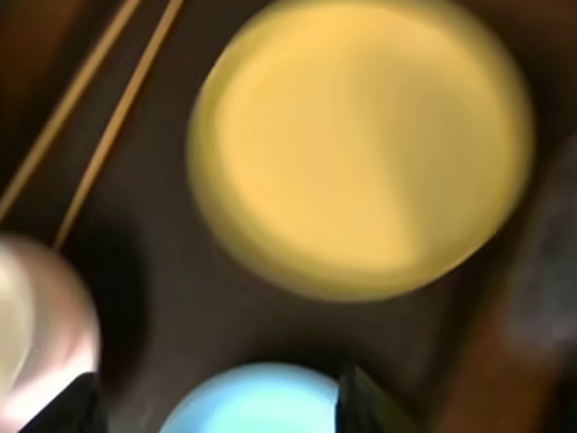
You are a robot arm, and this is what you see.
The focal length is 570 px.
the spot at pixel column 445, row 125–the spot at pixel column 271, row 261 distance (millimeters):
131
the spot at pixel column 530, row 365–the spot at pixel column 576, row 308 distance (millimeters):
38
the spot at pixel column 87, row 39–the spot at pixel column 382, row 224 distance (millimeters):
224
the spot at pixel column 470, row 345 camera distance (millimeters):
328
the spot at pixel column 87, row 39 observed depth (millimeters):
363
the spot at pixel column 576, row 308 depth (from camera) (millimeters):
324
